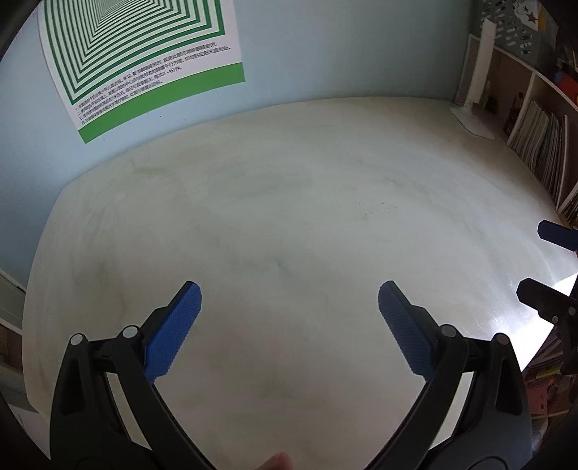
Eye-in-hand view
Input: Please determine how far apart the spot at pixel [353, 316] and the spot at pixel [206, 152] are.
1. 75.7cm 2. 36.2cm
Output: 2.
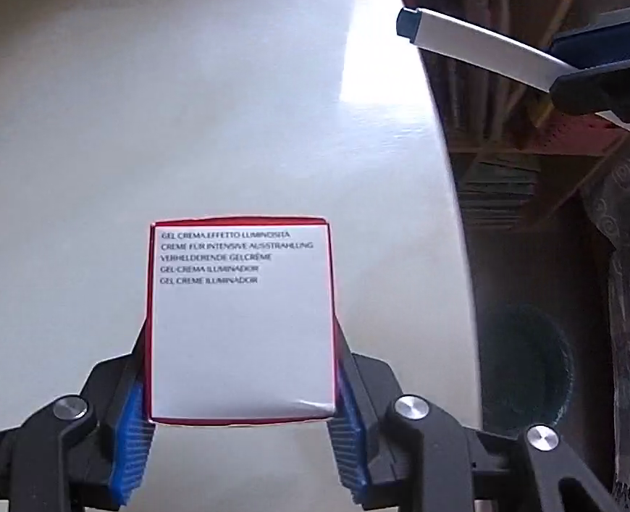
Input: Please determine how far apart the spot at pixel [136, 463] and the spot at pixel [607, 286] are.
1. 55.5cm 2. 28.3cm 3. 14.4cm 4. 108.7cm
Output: 4.
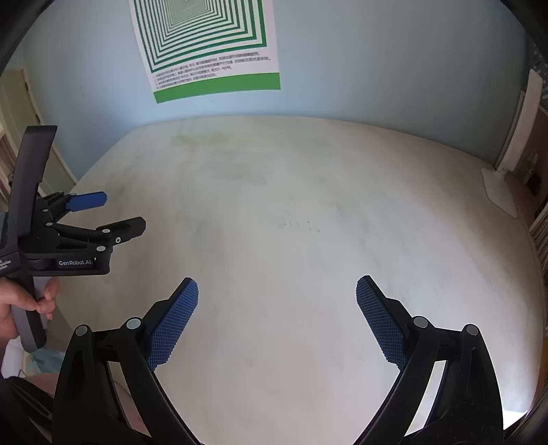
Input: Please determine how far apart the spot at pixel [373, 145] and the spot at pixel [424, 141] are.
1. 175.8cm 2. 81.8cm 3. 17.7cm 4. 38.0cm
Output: 3.
